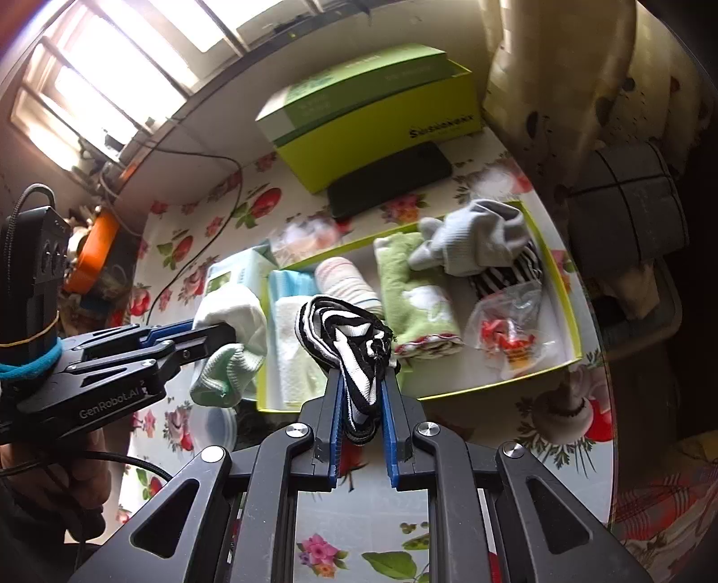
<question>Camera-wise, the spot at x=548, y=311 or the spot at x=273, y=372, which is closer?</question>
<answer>The spot at x=548, y=311 is nearer the lens.</answer>
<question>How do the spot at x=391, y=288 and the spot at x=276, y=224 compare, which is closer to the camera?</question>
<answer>The spot at x=391, y=288 is in front.</answer>
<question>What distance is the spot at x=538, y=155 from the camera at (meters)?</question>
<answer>I'd estimate 0.304 m.</answer>
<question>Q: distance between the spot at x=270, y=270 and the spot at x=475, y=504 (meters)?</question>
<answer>Somewhere around 0.308 m.</answer>
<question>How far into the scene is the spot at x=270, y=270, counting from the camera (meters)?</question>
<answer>That's 0.313 m.</answer>
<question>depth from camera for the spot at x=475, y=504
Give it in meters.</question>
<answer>0.047 m.</answer>
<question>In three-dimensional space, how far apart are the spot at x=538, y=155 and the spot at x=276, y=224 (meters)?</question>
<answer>Around 0.417 m.</answer>
